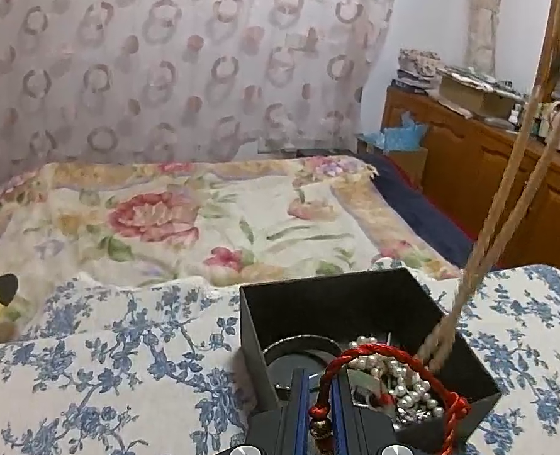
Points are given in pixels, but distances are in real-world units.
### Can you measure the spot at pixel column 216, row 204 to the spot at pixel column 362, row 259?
45.4 cm.

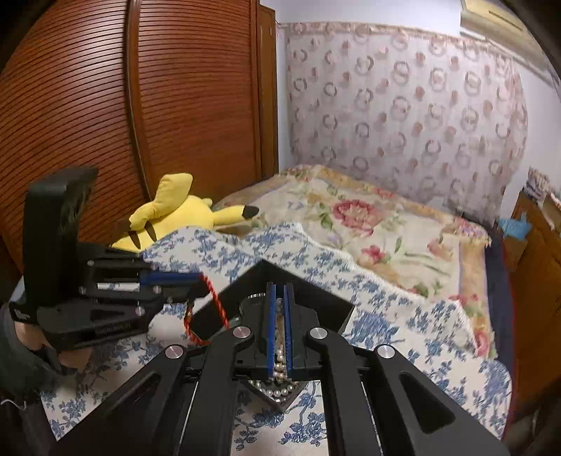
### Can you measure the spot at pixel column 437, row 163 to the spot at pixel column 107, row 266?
202.8 cm.

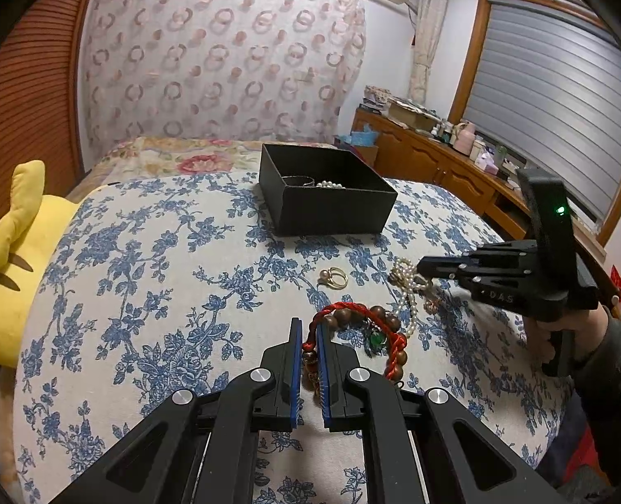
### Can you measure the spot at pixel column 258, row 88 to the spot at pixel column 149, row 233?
197.1 cm.

